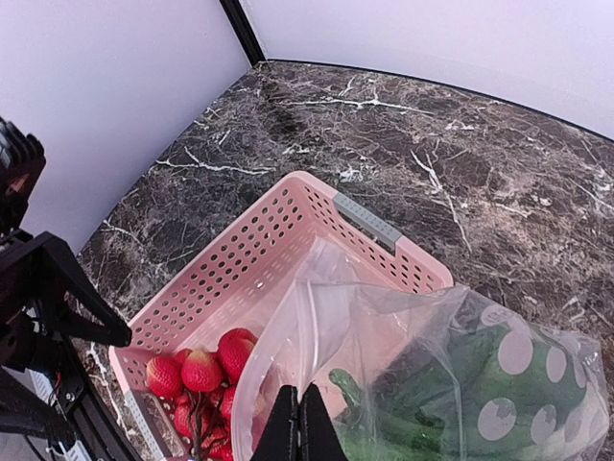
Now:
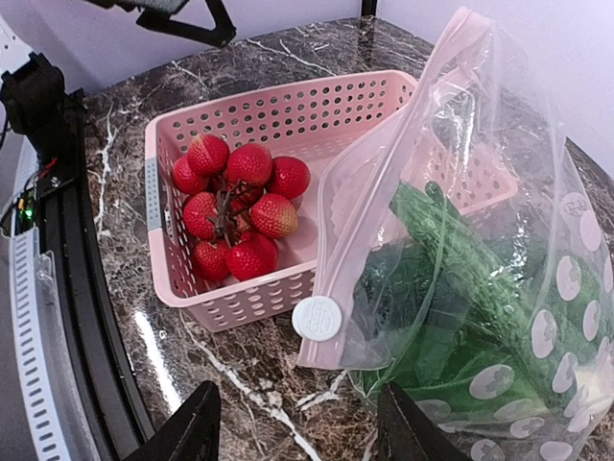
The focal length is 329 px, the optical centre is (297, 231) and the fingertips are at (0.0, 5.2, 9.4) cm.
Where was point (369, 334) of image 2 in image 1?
out of view
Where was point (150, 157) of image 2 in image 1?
[125, 391]
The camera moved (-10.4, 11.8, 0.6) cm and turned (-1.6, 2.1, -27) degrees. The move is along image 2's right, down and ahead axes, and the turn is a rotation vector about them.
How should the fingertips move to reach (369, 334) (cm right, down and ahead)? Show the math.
Match in image 1: out of view, so can't triangulate
Depth by eye ≈ 13.1 cm
Right of the camera ≈ 3.0 cm
Down from the camera ≈ 4.3 cm
From the fingertips = (right, down, depth) − fingertips = (3.0, 4.3, 13.1) − (0.0, 5.2, 9.4) = (3.0, -0.9, 3.7) cm
Between the fingers? no
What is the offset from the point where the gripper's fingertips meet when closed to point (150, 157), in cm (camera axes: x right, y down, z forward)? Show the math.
Match in image 1: (125, 391)
Lens distortion: too large to triangulate
Depth by eye ≈ 25.9 cm
Right of the camera ≈ -12.7 cm
Down from the camera ≈ -6.3 cm
From the fingertips = (right, down, depth) − fingertips = (-12.7, -6.3, 25.9) − (0.0, 5.2, 9.4) = (-12.7, -11.5, 16.5) cm
Between the fingers? no
